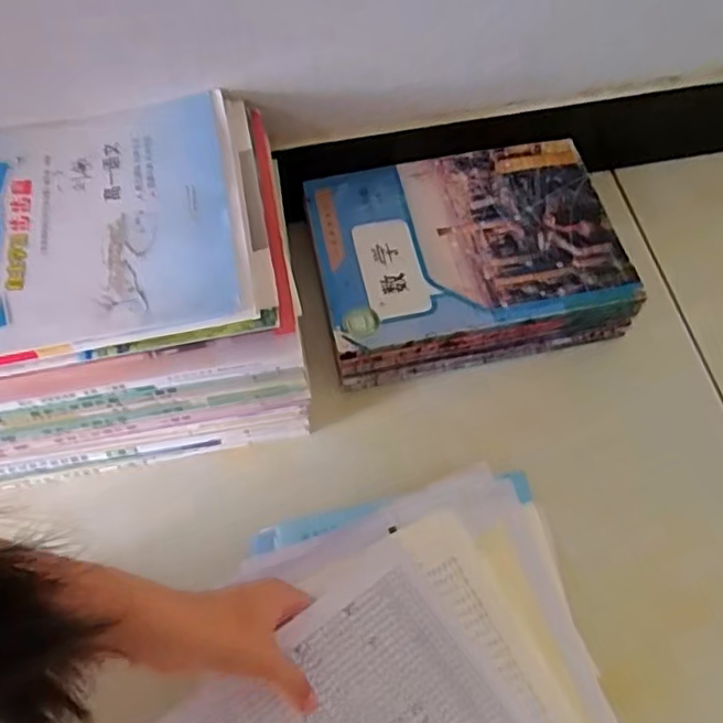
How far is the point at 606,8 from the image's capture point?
1.717 feet

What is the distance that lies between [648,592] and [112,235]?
1.534 feet

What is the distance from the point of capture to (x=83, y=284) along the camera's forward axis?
1.441 feet

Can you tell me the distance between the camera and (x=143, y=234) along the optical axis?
1.543 ft

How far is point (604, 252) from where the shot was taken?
0.57 m

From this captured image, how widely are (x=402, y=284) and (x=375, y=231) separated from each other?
5.7 centimetres

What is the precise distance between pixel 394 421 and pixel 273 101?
0.928 feet

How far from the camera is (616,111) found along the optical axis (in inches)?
24.23

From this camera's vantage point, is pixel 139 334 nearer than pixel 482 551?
Yes

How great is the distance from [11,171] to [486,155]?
39.3 centimetres

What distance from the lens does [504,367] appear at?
1.935 ft

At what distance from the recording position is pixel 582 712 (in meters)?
0.45

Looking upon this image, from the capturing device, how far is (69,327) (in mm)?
418

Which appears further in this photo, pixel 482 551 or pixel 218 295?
pixel 482 551

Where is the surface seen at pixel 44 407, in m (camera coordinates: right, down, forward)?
(-0.208, 0.030, 0.442)

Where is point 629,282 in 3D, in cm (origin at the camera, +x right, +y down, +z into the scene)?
(22.1, -6.5, 55.4)

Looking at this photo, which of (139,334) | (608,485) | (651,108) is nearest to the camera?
(139,334)

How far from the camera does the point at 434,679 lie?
0.44 metres

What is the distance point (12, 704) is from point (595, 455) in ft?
1.45

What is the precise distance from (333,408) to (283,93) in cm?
26.0

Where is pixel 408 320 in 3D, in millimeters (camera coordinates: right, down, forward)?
(38, -33, 540)

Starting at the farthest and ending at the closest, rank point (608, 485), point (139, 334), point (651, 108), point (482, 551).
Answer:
point (651, 108), point (608, 485), point (482, 551), point (139, 334)
